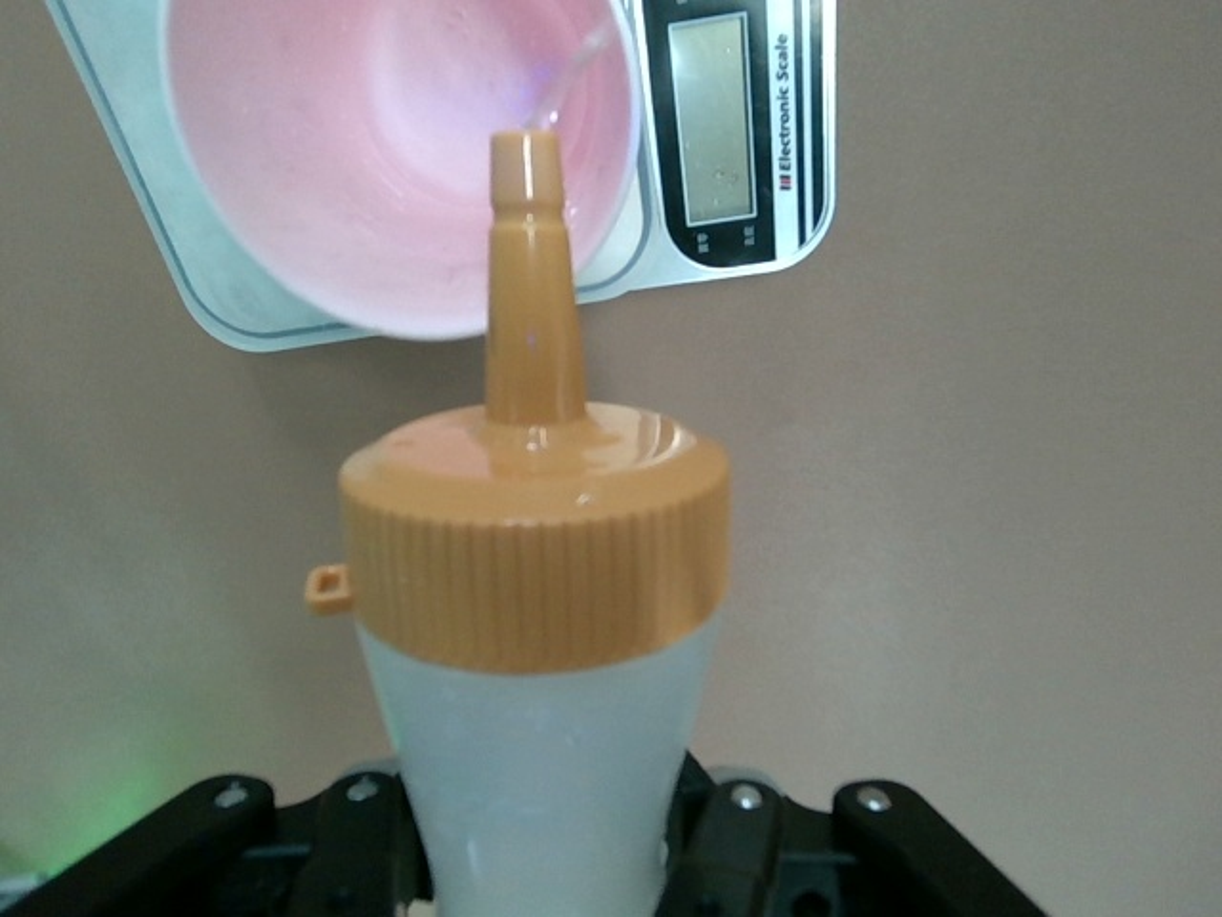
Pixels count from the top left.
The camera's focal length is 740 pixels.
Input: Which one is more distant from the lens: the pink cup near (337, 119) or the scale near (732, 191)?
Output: the scale
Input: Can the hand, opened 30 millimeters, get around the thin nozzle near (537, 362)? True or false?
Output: true
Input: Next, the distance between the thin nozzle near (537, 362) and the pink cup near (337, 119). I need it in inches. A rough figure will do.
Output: 3 inches
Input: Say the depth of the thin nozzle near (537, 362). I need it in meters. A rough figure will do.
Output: 0.13 meters
